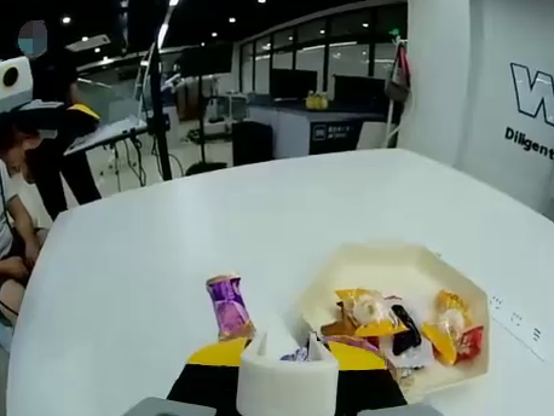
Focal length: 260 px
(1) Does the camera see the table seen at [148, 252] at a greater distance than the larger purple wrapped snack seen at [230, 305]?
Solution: yes
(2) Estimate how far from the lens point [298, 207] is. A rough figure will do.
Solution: 46 cm or so.
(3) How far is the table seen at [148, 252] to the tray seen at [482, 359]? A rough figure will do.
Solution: Approximately 43 cm.
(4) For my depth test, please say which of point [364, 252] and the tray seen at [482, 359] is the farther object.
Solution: It's point [364, 252].
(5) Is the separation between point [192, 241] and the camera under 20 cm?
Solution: no
